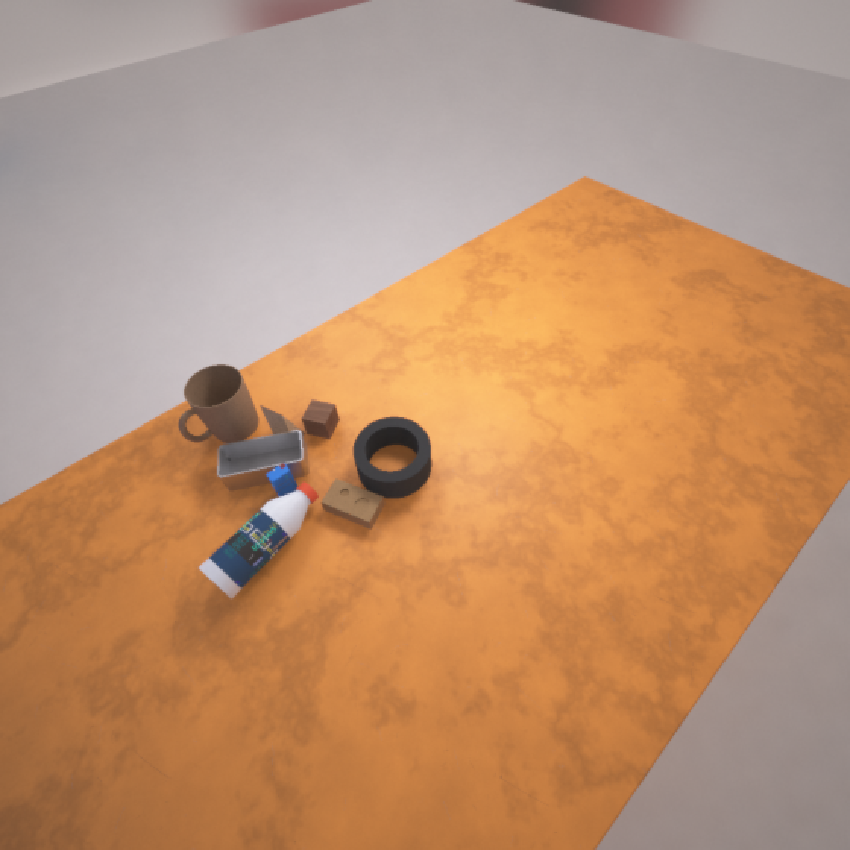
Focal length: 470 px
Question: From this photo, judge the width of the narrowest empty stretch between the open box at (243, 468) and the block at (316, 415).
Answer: Approximately 21 millimetres

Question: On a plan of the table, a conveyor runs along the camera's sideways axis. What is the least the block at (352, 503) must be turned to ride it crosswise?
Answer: Approximately 64°

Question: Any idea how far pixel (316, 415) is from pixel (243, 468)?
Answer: Approximately 133 millimetres

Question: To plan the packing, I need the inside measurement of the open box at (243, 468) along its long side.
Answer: Approximately 115 millimetres

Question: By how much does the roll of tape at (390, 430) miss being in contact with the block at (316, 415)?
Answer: Approximately 59 millimetres

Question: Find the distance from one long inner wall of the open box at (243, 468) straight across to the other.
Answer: Approximately 52 millimetres

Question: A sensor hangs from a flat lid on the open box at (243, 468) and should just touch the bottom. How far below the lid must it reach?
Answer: Approximately 38 millimetres

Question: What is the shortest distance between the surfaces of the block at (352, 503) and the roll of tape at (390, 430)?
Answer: Approximately 7 millimetres

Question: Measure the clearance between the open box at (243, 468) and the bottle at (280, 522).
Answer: Approximately 31 millimetres

